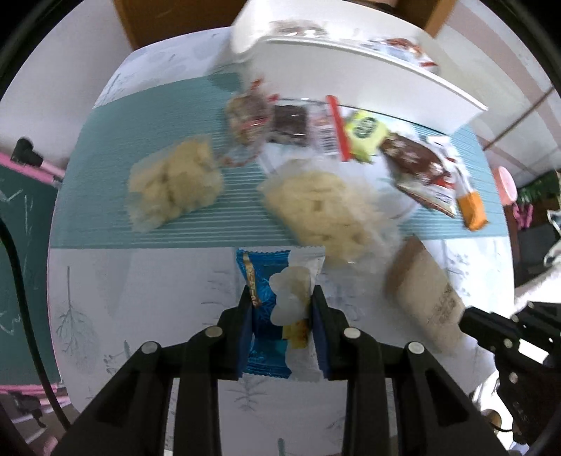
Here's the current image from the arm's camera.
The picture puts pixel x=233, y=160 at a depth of 20.0 cm.
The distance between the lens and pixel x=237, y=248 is 18.3 cm.
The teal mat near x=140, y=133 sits 20.7 cm from the camera.
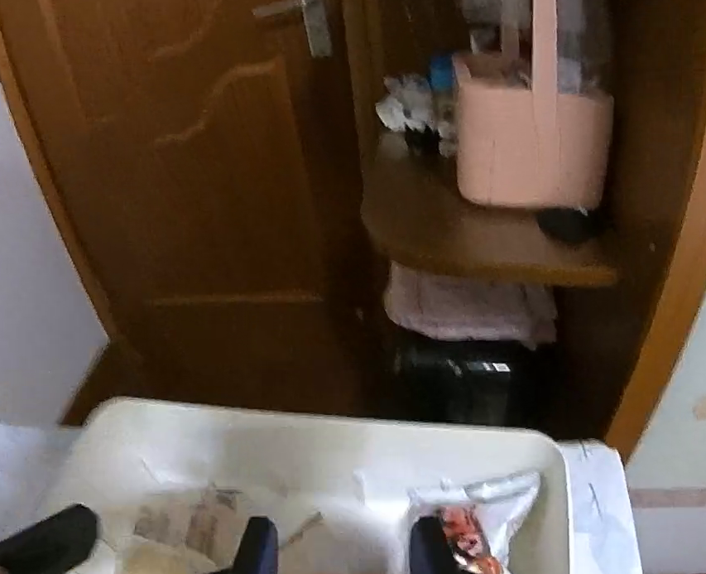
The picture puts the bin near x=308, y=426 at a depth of 30.0 cm.
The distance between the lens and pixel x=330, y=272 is 124.9 cm.
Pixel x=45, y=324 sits 118.1 cm from the camera.
